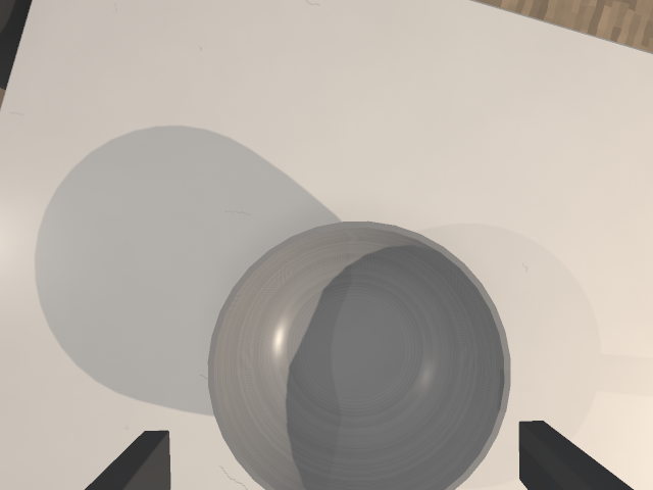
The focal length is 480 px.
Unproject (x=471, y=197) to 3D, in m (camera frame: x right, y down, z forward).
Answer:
(0.084, -0.027, 0.278)

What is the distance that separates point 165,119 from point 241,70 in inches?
2.06

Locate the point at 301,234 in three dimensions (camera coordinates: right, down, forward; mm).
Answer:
(-12, -5, 227)

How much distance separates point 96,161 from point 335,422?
20.4cm

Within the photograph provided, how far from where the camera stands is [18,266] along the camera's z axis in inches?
11.19

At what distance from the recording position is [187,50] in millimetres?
280

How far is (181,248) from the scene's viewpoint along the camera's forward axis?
282mm

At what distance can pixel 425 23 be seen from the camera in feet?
0.909

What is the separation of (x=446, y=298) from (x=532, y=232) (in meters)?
0.069

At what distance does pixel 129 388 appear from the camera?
0.930 ft

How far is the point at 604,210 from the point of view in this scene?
0.905 ft

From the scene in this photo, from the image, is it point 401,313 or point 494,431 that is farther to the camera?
point 401,313

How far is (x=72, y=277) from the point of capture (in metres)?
0.284

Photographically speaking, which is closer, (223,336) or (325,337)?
(223,336)

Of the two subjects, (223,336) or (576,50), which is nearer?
(223,336)

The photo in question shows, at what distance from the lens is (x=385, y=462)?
0.837ft

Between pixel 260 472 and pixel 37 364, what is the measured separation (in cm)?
15.3
